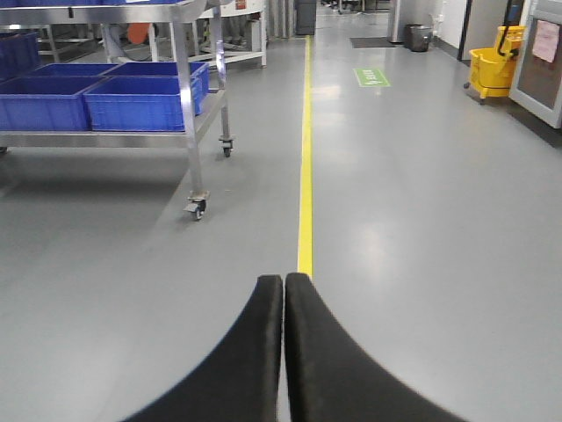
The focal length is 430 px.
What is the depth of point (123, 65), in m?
2.346
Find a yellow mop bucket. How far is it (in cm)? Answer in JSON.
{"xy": [496, 71], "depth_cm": 328.9}
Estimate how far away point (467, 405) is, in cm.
112.0
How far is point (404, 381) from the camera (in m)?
1.186
